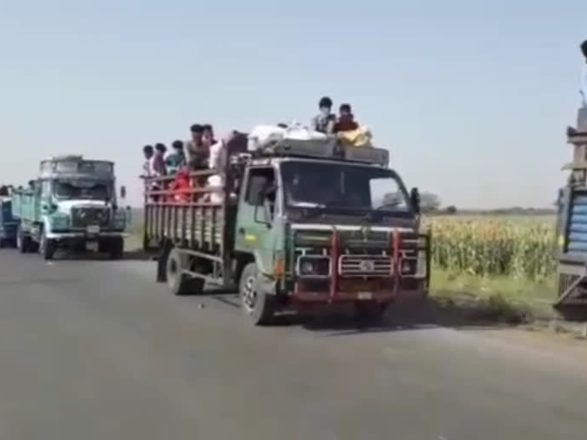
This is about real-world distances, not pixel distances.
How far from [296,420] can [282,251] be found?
486 cm

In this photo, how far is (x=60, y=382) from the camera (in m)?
8.22

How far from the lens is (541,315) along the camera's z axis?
43.9ft

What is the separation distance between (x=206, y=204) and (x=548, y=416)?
332 inches

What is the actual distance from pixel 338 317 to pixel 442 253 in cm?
933

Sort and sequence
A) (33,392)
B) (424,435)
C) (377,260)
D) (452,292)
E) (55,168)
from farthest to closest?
(55,168)
(452,292)
(377,260)
(33,392)
(424,435)

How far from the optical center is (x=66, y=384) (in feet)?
26.7

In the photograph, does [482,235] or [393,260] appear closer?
[393,260]

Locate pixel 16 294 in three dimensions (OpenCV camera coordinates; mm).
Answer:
(-5013, 1347, 16268)

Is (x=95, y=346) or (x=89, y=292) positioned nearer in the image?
(x=95, y=346)

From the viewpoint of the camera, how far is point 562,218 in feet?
31.4

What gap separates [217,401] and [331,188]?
5.53 meters

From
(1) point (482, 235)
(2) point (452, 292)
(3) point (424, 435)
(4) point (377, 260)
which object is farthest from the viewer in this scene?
(1) point (482, 235)

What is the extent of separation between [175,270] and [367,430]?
10481mm

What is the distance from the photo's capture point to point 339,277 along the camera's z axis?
11639mm

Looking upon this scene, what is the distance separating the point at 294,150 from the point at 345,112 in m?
1.95

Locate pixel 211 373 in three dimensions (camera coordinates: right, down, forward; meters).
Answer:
(-0.79, 1.49, 8.74)

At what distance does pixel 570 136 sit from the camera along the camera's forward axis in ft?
31.4

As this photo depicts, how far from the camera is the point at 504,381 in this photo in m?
8.45

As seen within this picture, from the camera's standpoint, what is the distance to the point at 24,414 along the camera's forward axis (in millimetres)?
6981

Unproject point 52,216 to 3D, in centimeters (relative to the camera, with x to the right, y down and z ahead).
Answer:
(-724, -9, 2703)

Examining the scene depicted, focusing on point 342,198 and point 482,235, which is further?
point 482,235

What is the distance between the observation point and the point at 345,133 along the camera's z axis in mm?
13977
